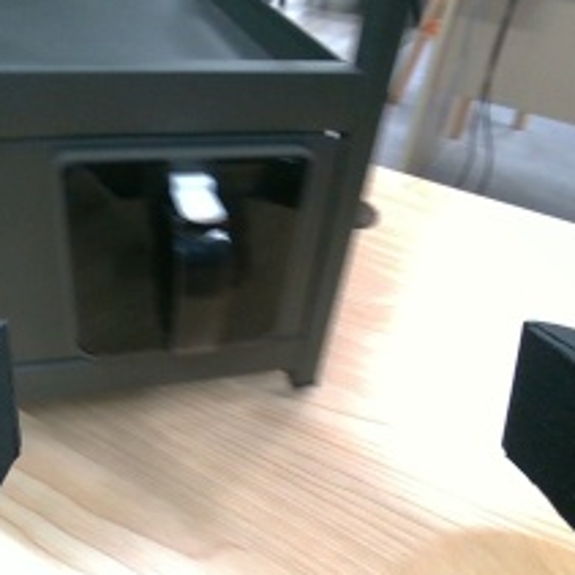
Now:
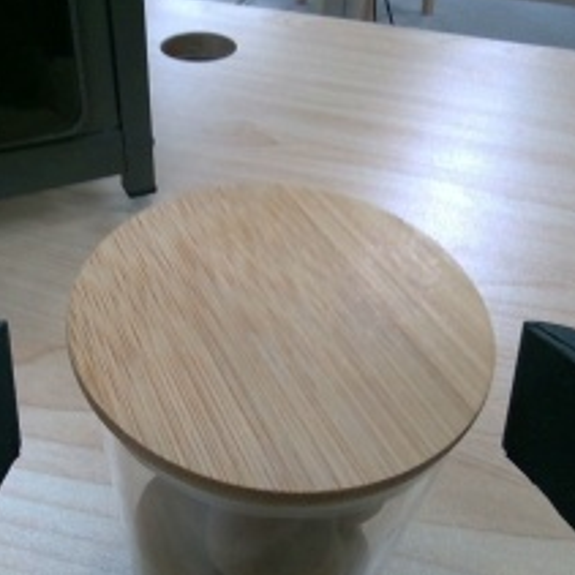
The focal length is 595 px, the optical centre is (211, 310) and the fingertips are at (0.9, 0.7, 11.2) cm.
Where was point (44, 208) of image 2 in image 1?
[217, 385]
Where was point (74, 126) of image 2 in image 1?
[266, 334]
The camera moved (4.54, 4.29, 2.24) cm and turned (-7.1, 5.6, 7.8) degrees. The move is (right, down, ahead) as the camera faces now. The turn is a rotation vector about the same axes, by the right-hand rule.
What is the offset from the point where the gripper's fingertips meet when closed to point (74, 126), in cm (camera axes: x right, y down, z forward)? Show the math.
In image 1: (266, 334)
Lens distortion: small
With the camera's turn undone = (266, 334) rotated by (7.1, -5.6, -7.8) degrees = (206, 257)
Parallax in x = 206 - 74 = 132 px
Pixels from centre = 206 - 211 = -5 px
Depth = (focal length * move right - pixels from centre * move ahead) / parallax = (595 * 4.54 - (-5) * 2.24) / 132 = (2701.3 - (-11.2)) / 132 = 2712.5 / 132 = 20.5 cm
Right of the camera = (x - centre x) * depth / focal length = (74 - 211) * 20.5 / 595 = -4.7 cm
Down from the camera = (y - centre y) * depth / focal length = (126 - 310) * 20.5 / 595 = -6.3 cm
Offset = (right, down, depth) - fingertips = (-4.7, -6.3, 20.5) - (0.9, 0.7, 11.2) = (-5.6, -7.0, 9.3) cm
Is that point where the fingertips would close? no
